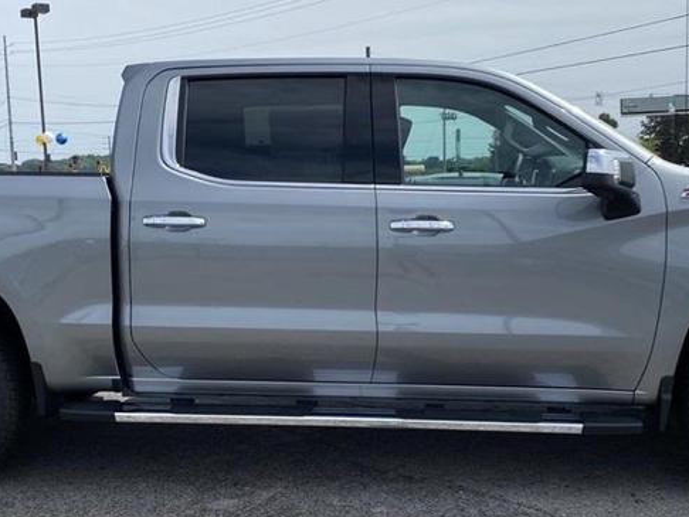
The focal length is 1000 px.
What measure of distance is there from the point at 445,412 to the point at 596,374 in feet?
2.38

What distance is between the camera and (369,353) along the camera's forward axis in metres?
4.63

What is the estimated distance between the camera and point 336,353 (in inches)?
183

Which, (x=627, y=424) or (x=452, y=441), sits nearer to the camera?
(x=627, y=424)

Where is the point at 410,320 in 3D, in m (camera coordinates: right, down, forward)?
(0.30, 0.29, 4.58)

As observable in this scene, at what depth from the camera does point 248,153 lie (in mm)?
4762

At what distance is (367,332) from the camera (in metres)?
4.59

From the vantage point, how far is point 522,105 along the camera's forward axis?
4.69 metres

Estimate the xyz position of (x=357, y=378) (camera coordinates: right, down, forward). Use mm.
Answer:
(63, 571, 4704)

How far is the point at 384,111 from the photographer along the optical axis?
4764mm

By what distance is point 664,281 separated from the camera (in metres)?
4.49

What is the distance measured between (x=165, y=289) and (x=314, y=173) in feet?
2.89

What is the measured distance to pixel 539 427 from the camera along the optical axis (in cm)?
440

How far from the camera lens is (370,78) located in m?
4.80

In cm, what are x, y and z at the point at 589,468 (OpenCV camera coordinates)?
(125, 107, 508)

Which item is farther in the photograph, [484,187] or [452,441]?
[452,441]

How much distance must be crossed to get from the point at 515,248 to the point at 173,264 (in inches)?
61.6

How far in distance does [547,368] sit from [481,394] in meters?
0.33

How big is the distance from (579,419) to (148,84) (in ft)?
8.48

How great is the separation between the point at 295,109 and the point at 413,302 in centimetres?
108

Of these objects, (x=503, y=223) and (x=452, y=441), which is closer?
(x=503, y=223)
